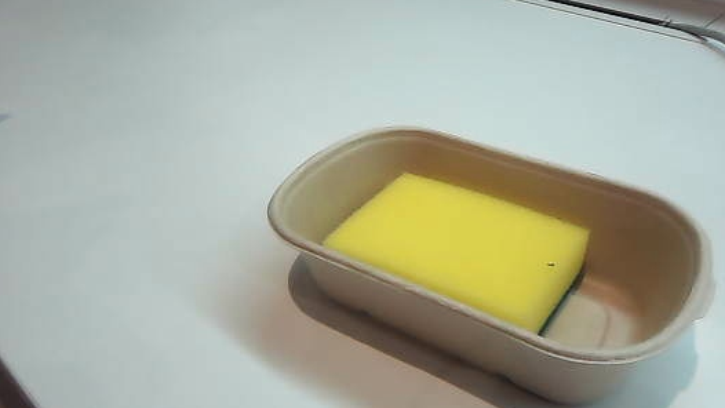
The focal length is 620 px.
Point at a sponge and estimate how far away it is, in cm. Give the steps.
Pixel: (503, 258)
Endpoints: (367, 201), (570, 285)
Apparent span = √((570 − 367)² + (285 − 201)²) = 220 px
Real span ≈ 10.2 cm
Distance from the camera = focal length × real span / apparent span = 620 × 10.2 / 220 = 28.7 cm
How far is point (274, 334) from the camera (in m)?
0.280
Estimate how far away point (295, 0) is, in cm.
66.7
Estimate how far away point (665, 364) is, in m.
0.261
